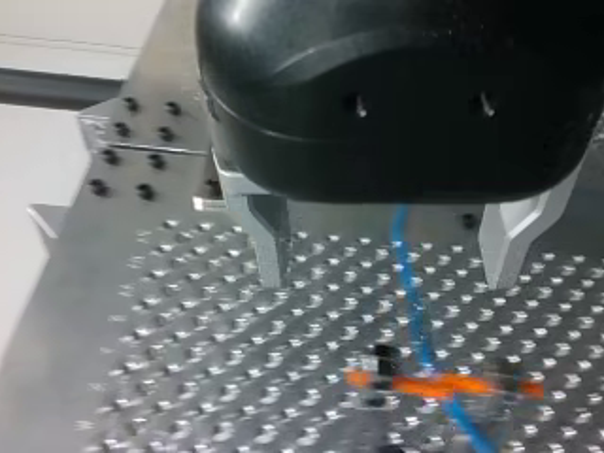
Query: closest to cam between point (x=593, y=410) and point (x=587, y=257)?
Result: Point (x=593, y=410)
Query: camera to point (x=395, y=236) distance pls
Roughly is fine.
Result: 365 mm
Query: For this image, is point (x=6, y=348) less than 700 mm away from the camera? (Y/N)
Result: Y
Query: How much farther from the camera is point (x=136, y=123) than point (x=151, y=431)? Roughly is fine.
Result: 157 mm
